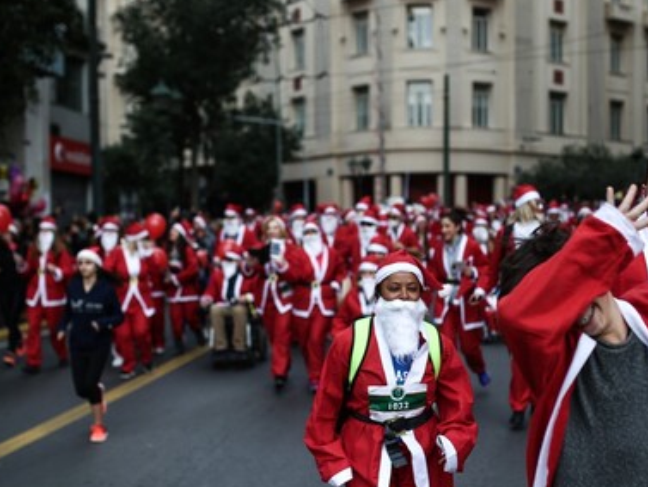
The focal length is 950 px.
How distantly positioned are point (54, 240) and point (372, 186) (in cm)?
3163

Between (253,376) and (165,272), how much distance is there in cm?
249

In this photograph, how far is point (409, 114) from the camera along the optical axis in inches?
1678

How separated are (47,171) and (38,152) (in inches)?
24.9

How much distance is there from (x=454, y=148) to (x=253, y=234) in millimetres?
27635

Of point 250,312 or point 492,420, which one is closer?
point 492,420

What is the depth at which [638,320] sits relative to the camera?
284cm

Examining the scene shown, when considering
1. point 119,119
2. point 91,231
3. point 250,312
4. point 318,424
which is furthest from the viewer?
point 119,119

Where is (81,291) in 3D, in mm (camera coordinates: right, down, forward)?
(-2270, 455, 9086)

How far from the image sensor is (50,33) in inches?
801

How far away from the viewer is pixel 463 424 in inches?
168

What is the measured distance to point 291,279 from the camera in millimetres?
11000

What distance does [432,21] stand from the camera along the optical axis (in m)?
40.5

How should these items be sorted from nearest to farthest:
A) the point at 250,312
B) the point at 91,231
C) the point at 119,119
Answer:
1. the point at 250,312
2. the point at 91,231
3. the point at 119,119

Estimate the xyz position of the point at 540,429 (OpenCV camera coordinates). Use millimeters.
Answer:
(676, 579, 2928)

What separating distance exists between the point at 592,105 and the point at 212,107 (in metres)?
22.7

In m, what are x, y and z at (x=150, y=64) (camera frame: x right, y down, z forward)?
(-5.80, -5.98, 32.58)

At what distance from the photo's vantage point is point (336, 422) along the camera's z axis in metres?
4.38

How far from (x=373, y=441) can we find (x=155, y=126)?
27.9 m

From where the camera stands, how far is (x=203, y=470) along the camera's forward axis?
716 centimetres

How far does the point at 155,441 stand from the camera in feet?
27.1

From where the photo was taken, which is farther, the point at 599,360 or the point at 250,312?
the point at 250,312

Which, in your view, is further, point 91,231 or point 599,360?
point 91,231
